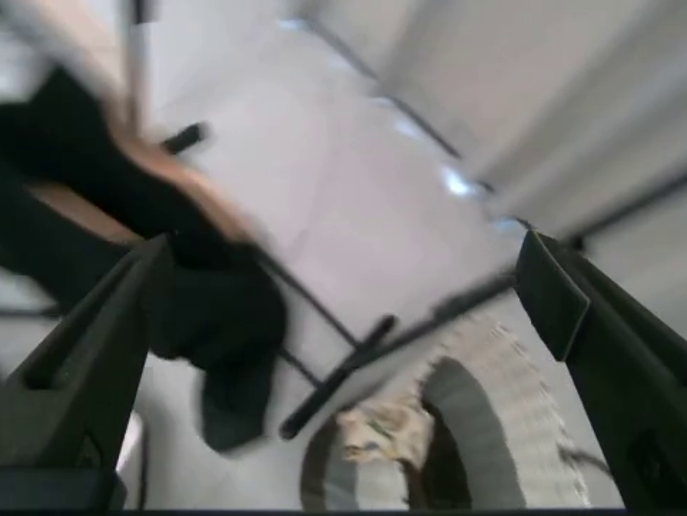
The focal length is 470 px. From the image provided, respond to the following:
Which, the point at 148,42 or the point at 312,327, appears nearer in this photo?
the point at 312,327

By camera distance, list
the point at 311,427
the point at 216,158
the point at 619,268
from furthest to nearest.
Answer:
the point at 619,268 > the point at 216,158 > the point at 311,427

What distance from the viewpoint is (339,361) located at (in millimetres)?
1133

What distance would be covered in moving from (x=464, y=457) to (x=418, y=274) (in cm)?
50.8

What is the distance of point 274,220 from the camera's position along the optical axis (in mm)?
1226

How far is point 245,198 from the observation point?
122.1cm

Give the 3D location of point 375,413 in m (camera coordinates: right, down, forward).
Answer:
(0.041, 0.202, 0.607)

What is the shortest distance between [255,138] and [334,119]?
10.56 inches

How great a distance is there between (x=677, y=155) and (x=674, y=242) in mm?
251

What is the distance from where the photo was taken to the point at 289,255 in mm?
1199

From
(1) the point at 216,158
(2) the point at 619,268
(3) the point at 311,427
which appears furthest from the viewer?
(2) the point at 619,268

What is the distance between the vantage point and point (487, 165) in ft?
4.562

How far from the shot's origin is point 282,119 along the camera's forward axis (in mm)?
1366

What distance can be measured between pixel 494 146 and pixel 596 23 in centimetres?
38.0

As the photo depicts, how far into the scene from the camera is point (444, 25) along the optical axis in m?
1.304

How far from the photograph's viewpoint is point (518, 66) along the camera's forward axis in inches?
48.63

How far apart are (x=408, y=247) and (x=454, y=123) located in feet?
1.438

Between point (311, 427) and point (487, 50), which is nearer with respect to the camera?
point (311, 427)

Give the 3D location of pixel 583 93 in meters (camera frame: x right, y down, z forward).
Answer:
(0.566, -0.389, 1.137)

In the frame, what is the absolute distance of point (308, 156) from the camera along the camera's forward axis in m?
1.344

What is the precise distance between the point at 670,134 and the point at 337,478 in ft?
3.434

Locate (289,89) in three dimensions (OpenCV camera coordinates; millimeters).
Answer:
(-167, -516, 1419)
